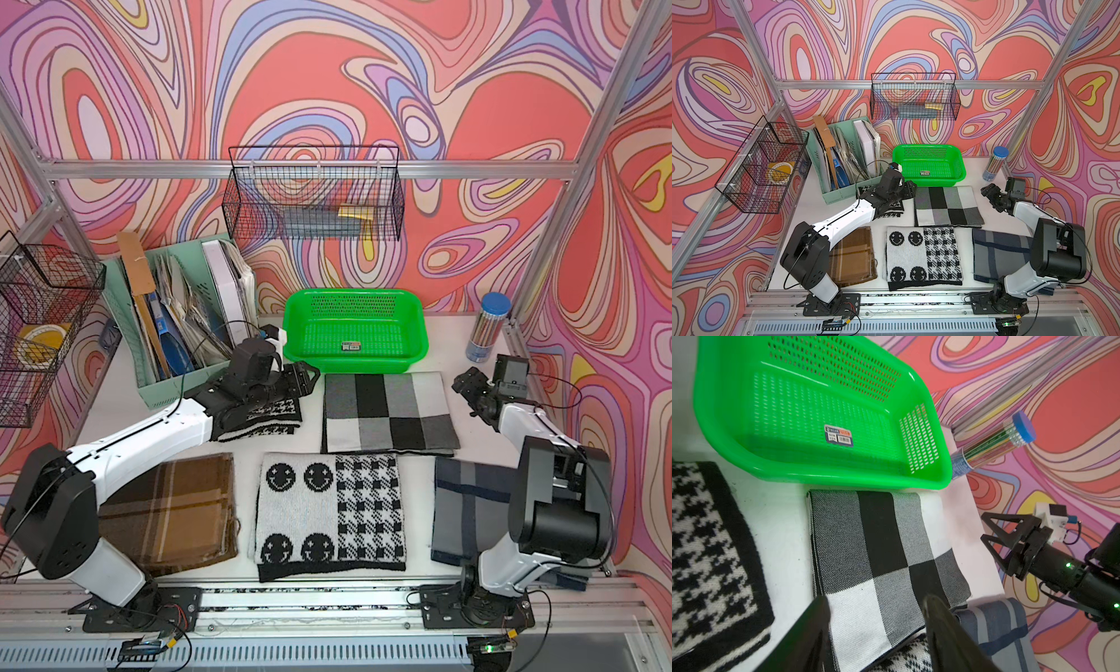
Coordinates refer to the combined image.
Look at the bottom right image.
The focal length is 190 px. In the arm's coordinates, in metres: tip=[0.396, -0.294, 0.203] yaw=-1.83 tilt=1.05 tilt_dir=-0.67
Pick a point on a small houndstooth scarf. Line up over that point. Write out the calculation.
Small houndstooth scarf: pixel (673, 545)
Going straight down, the gripper lands at: (790, 602)
Error right in the picture: about -0.113 m
Error up in the picture: about 0.044 m
Picture right, in the arm's axes = (cos(yaw), sin(yaw)) = (cos(-1.83), sin(-1.83)) = (-0.256, -0.967)
Picture up, in the arm's axes = (-sin(yaw), cos(yaw)) = (0.967, -0.256)
Move = error right * picture right + error up * picture up = -0.113 * (-0.256, -0.967) + 0.044 * (0.967, -0.256) = (0.071, 0.098) m
Goal = tip + move = (0.396, -0.294) + (0.071, 0.098) = (0.467, -0.196) m
Length of the move = sqrt(0.071^2 + 0.098^2) = 0.121 m
Already lined up (within 0.02 m)? 0.121 >= 0.02, so no
